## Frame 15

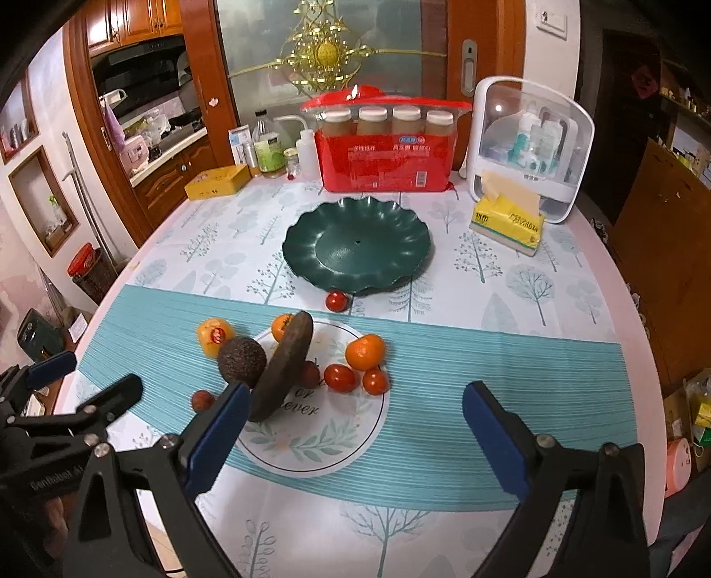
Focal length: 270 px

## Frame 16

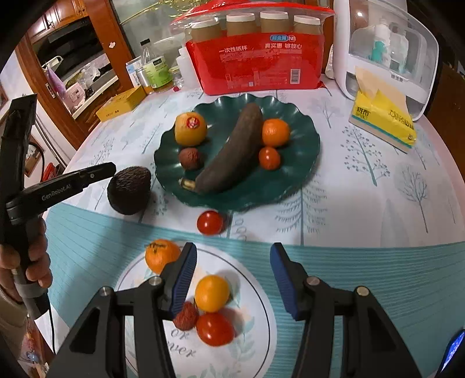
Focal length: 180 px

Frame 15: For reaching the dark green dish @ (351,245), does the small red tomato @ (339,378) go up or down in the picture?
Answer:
up
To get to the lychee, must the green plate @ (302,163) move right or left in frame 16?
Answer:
left
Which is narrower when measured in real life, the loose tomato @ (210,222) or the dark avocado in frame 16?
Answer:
the loose tomato
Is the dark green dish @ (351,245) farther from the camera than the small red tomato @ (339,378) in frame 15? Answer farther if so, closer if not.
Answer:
farther
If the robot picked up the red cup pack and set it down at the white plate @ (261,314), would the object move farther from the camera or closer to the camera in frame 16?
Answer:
closer
